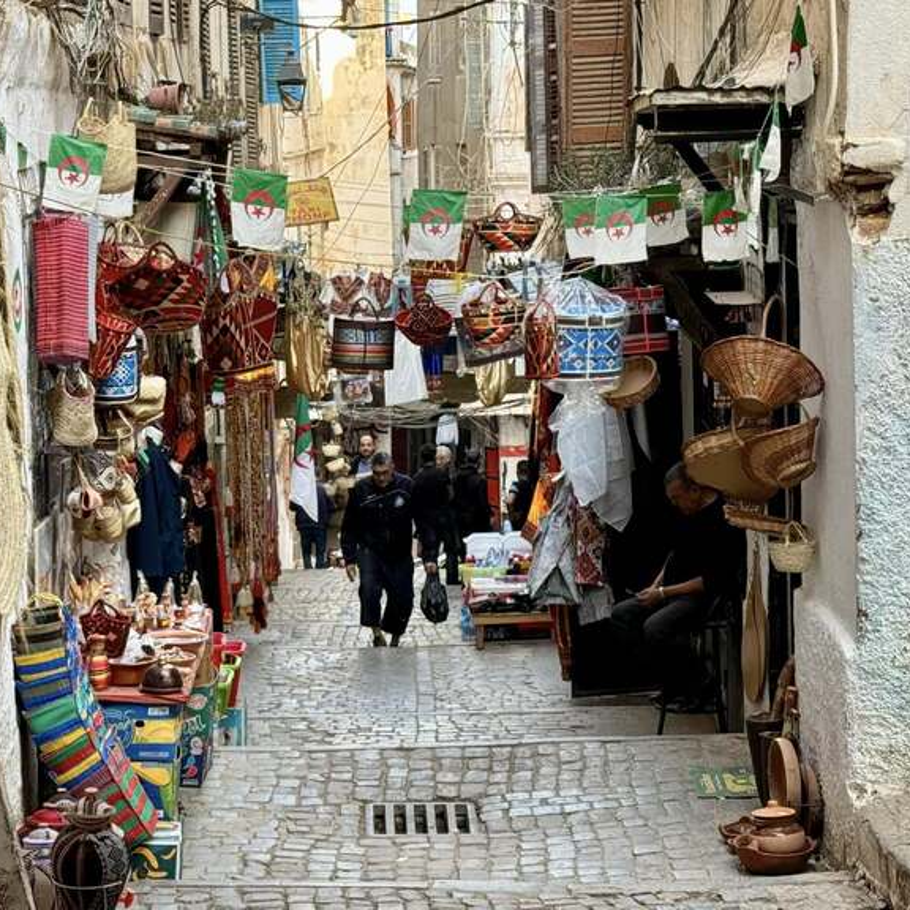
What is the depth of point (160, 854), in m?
8.289
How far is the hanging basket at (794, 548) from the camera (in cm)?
869.5
